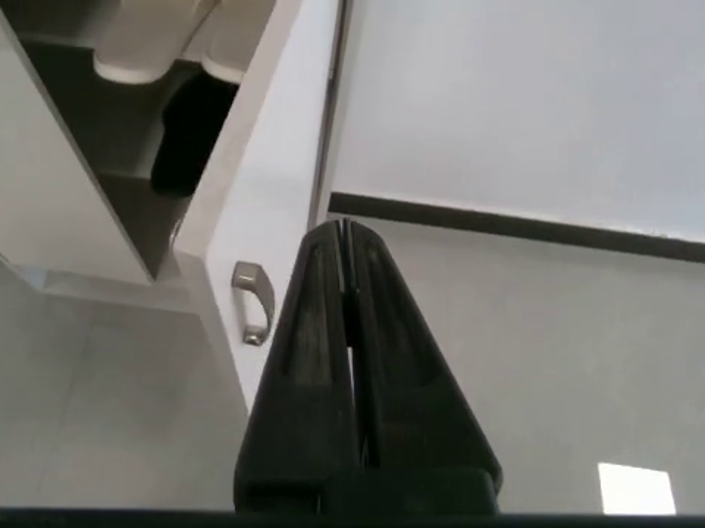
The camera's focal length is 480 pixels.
the camera and the point at (561, 455) more than 40 cm apart? True or false?
true

the camera and the point at (184, 43) more than 30 cm apart? True or false?
true

the camera and the point at (33, 282) more than 200 cm apart? True or false?
false

